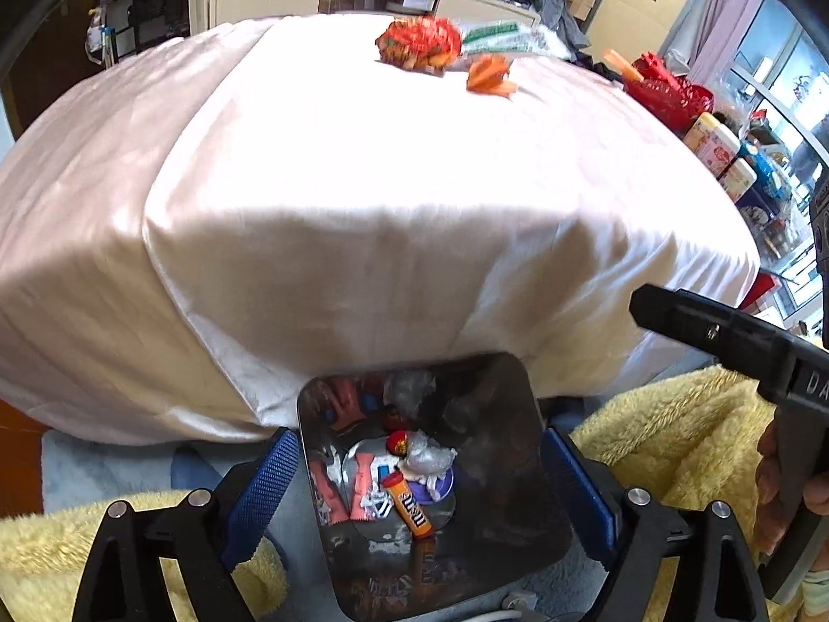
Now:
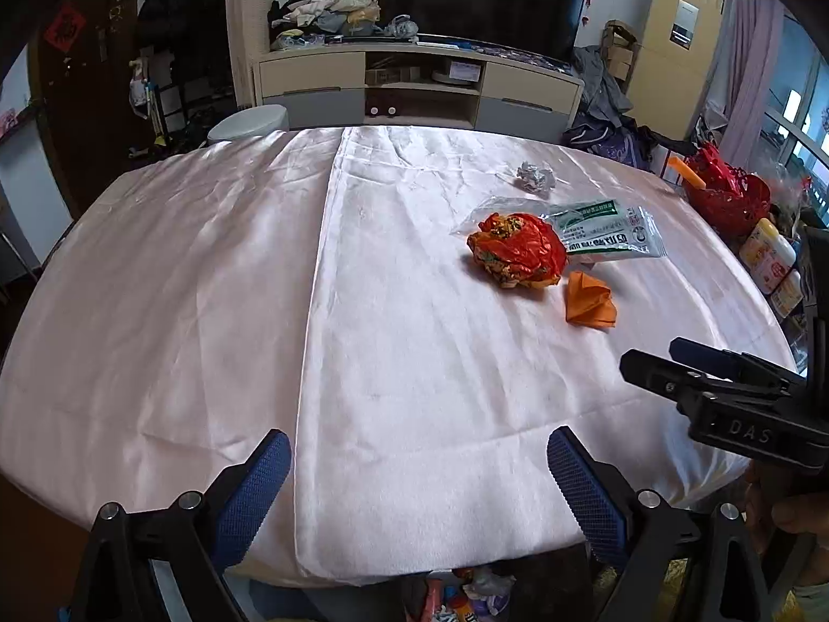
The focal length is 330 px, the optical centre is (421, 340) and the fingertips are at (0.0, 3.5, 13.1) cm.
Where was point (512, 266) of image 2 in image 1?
[410, 47]
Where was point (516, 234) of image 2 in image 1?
[414, 26]
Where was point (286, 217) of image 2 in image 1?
[225, 53]
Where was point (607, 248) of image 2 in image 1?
[507, 49]
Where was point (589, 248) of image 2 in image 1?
[490, 50]
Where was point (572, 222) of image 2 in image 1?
[477, 38]
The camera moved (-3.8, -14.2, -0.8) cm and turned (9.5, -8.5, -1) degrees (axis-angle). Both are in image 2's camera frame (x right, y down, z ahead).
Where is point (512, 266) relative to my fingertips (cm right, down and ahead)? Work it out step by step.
Match in image 1: (410, 47)
Lens distortion: too large to triangulate
Depth by eye: about 21.9 cm
Right of the camera: about 6.3 cm
Down from the camera: about -5.2 cm
Offset = (right, down, depth) - fingertips = (6.3, -5.2, 21.9) - (0.0, 3.5, 13.1) = (6.3, -8.7, 8.8) cm
Between the fingers? no
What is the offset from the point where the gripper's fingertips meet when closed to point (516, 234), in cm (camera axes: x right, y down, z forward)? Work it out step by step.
Match in image 1: (414, 26)
Lens distortion: too large to triangulate
Depth by eye: about 21.2 cm
Right of the camera: about 6.5 cm
Down from the camera: about -7.3 cm
Offset = (right, down, depth) - fingertips = (6.5, -7.3, 21.2) - (0.0, 3.5, 13.1) = (6.5, -10.8, 8.1) cm
Between the fingers? no
